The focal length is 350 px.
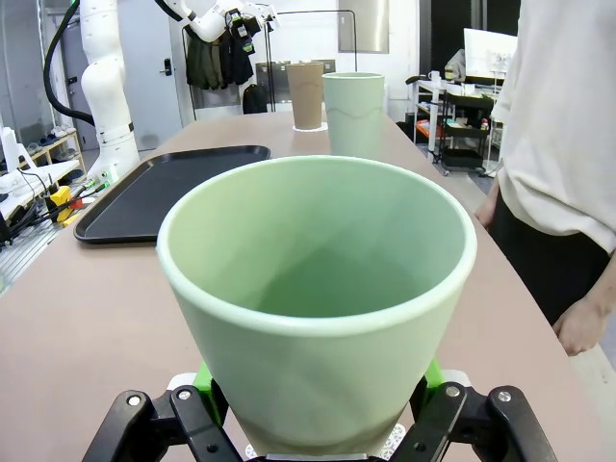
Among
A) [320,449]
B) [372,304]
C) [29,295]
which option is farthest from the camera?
[29,295]

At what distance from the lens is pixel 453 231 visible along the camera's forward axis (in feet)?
0.299

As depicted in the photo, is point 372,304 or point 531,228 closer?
point 372,304

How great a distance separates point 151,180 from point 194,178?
91mm

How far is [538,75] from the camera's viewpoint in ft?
1.433

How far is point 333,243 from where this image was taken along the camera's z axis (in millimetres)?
133

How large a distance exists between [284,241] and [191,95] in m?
4.362

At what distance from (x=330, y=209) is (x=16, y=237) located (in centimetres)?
104.5

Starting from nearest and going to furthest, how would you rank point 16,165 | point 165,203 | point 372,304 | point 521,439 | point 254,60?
point 521,439, point 372,304, point 165,203, point 16,165, point 254,60

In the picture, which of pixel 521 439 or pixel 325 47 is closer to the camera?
pixel 521 439

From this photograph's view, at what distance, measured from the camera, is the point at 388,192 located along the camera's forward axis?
0.381ft

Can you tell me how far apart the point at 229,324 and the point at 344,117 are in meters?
0.428

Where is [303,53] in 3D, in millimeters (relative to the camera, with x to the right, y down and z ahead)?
(-78, -2275, 3827)

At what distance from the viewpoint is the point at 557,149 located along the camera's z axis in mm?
421

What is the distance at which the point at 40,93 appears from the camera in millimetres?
2406

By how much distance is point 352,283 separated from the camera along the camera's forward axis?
138mm

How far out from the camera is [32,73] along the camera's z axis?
2203 mm

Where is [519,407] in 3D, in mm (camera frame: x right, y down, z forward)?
(60, 48, 80)

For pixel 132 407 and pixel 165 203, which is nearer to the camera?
pixel 132 407

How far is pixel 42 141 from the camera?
8.129 ft

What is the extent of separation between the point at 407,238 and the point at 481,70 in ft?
10.136

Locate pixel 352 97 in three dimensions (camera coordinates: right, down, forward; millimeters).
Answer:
(55, -186, 426)

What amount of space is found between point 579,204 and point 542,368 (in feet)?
1.057
